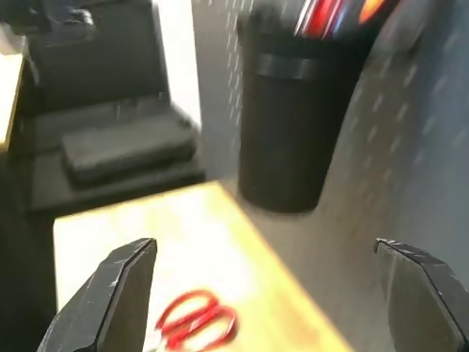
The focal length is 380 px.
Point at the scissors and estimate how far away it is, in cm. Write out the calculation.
Pixel: (169, 336)
Endpoints: (155, 324), (237, 317)
Apparent size = √((237 - 155)² + (324 - 317)²) = 82 px
Physical size ≈ 9.5 cm
Distance = focal length · physical size / apparent size = 380 · 9.5 / 82 = 44.0 cm
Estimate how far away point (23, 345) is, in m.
1.01
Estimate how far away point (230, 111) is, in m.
0.55
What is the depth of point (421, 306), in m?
0.09
